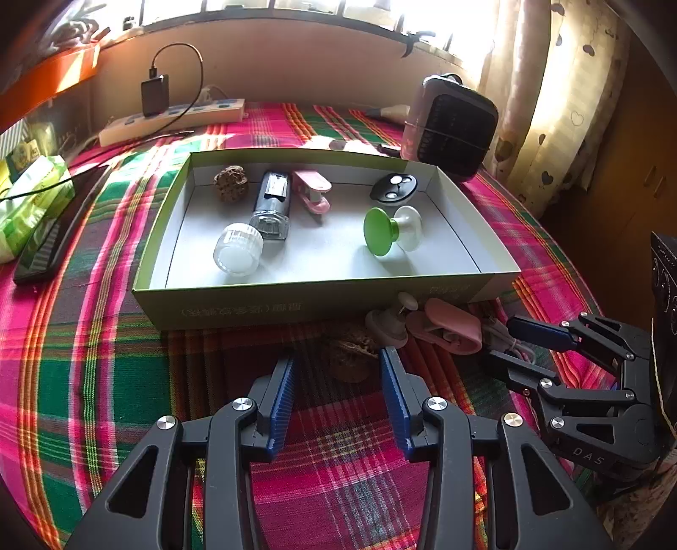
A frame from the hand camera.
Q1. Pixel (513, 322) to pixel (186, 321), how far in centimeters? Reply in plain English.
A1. Around 21.2 cm, point to point.

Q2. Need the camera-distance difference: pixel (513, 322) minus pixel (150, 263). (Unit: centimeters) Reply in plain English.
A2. Pixel (513, 322) sits 5.4 cm further back.

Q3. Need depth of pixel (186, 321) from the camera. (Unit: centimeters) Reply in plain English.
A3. About 11.4 cm.

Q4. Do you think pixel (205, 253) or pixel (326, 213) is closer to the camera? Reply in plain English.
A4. Closer: pixel (205, 253)

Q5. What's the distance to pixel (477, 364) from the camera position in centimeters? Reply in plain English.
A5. It's 14.7 cm away.

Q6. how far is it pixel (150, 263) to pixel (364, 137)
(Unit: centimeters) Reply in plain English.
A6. Around 35.6 cm, point to point.

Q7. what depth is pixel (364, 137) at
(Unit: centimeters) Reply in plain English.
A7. Roughly 35.4 cm from the viewpoint.

